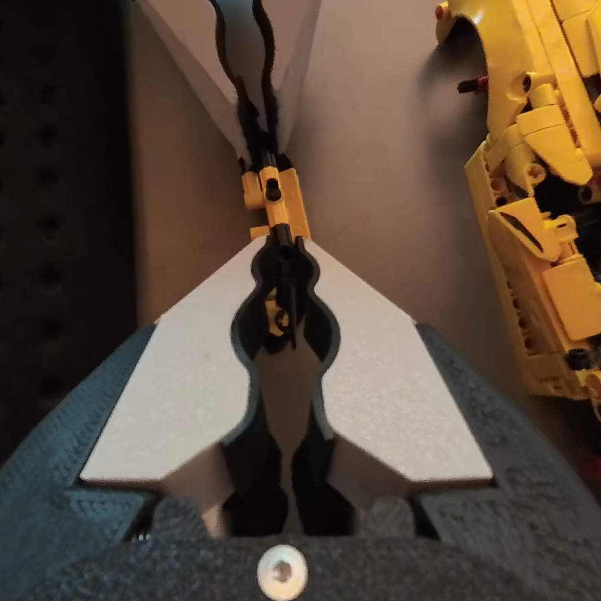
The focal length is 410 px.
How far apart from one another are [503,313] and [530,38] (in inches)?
4.03

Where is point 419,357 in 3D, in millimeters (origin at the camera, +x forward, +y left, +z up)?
(88, -25, -12)

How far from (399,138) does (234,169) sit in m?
0.08

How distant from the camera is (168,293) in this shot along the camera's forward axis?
178 millimetres

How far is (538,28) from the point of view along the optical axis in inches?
5.78

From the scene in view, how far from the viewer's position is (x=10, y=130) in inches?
6.79

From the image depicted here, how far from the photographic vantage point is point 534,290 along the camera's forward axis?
0.465ft

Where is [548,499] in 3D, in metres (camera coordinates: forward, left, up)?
(0.063, -0.037, -0.029)

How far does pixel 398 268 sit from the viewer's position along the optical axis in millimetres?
179

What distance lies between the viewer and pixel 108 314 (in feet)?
0.53

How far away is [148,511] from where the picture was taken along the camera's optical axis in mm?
61

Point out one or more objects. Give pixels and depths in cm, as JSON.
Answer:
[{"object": "grey tabletop", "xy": [383, 74], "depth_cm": 19.9}]

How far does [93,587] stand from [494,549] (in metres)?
0.05

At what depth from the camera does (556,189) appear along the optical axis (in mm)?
153
